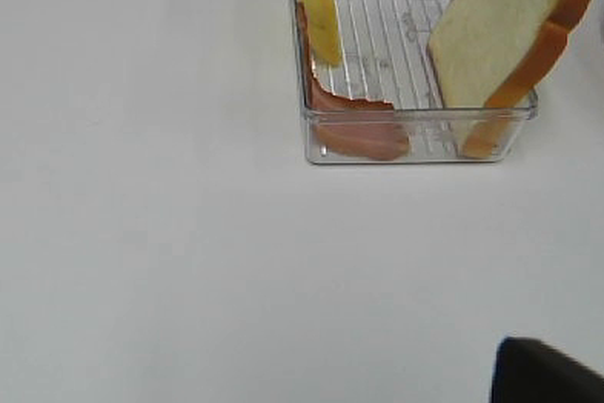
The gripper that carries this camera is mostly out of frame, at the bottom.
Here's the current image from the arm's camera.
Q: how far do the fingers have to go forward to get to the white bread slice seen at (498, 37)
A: 340 mm
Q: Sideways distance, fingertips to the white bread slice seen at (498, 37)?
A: 181 mm right
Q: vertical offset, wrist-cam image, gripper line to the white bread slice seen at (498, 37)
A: 2 mm up
